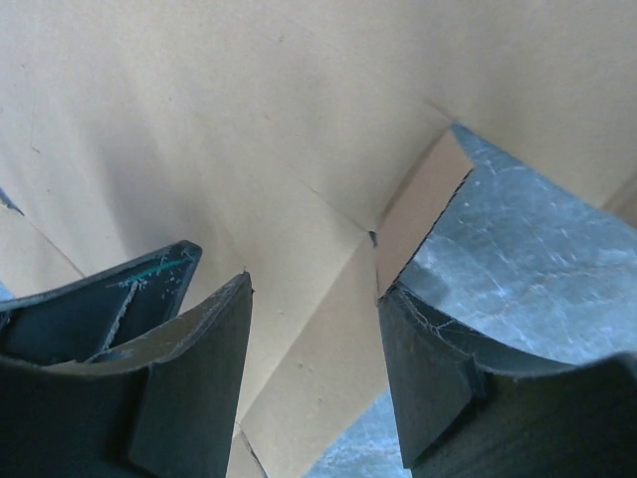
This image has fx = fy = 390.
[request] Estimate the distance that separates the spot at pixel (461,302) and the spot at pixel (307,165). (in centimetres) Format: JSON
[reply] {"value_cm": 9.5}
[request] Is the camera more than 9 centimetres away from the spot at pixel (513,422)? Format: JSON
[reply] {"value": false}
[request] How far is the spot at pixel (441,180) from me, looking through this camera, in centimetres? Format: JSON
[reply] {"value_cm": 14.1}
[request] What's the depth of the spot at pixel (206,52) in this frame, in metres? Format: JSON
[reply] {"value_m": 0.196}
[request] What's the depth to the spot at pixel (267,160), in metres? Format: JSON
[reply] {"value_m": 0.197}
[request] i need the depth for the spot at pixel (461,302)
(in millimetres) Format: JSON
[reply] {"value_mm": 172}
